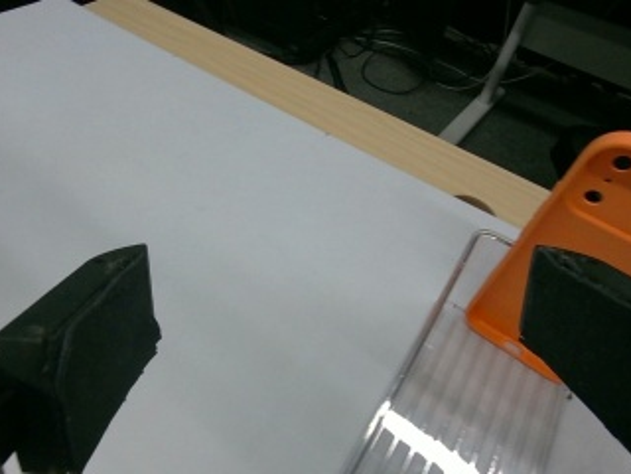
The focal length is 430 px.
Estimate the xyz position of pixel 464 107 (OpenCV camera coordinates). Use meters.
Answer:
(0.553, -0.482, 1.615)

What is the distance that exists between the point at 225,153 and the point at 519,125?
1497mm

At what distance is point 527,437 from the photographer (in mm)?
250

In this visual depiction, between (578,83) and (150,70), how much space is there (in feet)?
6.028

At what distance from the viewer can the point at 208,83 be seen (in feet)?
1.413

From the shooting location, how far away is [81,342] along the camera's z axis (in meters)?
0.062

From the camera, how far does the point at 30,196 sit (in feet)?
1.031

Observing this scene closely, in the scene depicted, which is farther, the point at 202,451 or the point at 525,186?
the point at 525,186

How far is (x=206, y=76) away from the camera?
438 mm

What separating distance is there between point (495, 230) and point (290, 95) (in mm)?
258

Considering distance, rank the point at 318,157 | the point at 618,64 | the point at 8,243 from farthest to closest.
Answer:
the point at 618,64 → the point at 318,157 → the point at 8,243

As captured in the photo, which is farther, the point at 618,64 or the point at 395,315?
the point at 618,64

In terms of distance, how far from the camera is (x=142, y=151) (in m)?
0.359

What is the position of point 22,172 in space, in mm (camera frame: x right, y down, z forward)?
(-232, -51, 327)

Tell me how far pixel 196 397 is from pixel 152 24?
0.481m

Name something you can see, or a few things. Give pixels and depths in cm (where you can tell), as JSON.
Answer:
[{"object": "orange phone case", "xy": [616, 212], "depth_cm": 19.8}, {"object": "long clear plastic tray", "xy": [458, 394]}]

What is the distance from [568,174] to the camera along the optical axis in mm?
201

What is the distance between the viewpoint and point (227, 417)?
0.237 metres
